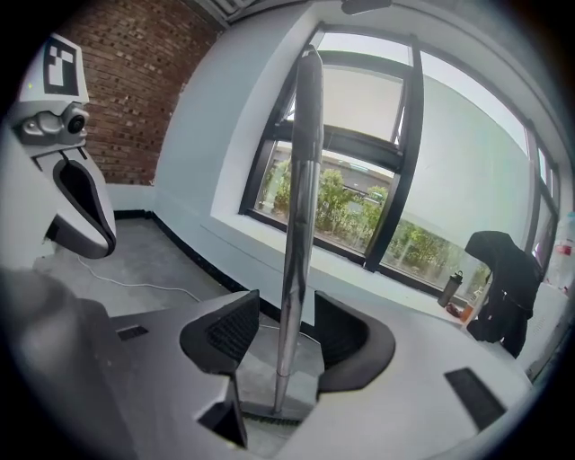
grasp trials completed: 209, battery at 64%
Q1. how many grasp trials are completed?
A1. 209 trials

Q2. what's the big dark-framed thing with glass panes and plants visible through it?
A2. A window

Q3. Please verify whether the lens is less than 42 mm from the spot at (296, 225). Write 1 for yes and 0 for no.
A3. 0

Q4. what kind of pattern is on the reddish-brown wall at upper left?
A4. Brick pattern

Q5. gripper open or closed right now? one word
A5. Open

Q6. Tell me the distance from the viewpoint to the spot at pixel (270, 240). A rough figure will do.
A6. Around 682 mm

